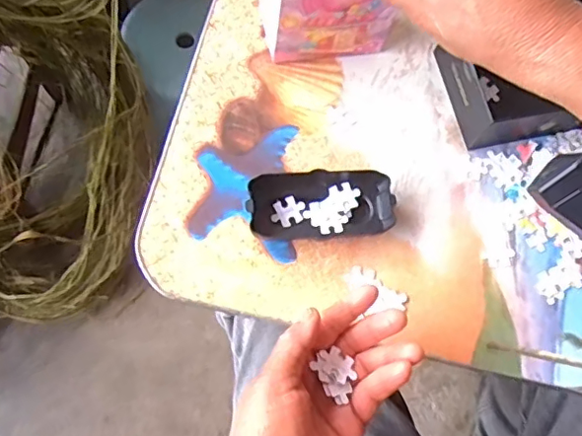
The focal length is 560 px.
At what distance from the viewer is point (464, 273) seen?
0.443m

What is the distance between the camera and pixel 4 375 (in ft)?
2.818

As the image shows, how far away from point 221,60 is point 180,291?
0.657ft

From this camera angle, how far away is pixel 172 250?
426 mm

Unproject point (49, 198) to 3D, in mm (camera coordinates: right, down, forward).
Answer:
(-402, -32, 936)

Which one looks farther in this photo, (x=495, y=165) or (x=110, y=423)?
(x=110, y=423)

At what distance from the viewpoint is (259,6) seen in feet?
1.632

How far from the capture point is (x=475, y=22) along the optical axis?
0.272 meters

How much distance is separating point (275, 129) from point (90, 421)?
23.24 inches

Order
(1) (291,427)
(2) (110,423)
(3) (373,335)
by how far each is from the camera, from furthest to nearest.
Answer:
(2) (110,423) > (3) (373,335) > (1) (291,427)

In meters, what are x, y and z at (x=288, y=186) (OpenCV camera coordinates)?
(-0.002, -0.024, 0.441)

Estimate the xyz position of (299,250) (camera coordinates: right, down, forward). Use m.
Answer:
(0.007, 0.025, 0.436)

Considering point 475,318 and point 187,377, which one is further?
point 187,377

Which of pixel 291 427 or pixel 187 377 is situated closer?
pixel 291 427

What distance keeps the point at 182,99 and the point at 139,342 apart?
575mm

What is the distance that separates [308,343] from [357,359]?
0.151 feet

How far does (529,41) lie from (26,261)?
2.627 feet

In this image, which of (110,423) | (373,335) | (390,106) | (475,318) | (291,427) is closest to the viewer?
(291,427)

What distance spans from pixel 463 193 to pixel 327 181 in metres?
0.116

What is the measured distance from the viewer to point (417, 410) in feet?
2.888

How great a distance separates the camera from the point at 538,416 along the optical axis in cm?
52.3

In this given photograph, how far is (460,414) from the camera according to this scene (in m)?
0.874

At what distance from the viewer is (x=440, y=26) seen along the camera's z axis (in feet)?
0.943
